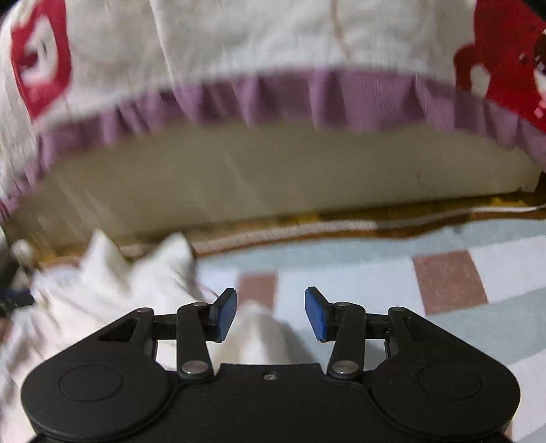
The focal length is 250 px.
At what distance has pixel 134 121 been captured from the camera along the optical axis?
22.8cm

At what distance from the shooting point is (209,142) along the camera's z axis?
253 mm

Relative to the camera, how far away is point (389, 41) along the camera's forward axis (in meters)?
0.12

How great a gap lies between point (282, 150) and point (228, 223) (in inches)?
5.12

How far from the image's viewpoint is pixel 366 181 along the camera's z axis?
263 millimetres

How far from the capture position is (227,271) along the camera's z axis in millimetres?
293

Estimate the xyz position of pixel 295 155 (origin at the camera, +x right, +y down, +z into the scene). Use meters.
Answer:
(0.026, -0.082, 0.254)

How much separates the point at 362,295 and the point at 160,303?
0.706 feet

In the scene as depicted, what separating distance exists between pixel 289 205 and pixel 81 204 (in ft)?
1.12

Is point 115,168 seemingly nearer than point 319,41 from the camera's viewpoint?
No

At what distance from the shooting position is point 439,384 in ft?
0.14

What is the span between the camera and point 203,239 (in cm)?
32.9

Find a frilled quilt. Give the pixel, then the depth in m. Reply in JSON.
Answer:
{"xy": [273, 51], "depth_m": 0.160}

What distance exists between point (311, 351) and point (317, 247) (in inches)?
4.81

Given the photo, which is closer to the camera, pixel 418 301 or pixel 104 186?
pixel 418 301

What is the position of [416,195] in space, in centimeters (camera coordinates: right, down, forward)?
(17.3, -4.7, 26.3)

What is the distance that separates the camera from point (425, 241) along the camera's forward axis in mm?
247

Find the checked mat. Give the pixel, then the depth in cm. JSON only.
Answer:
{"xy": [427, 273], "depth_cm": 22.2}

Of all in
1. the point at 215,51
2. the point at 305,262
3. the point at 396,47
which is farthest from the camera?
the point at 305,262
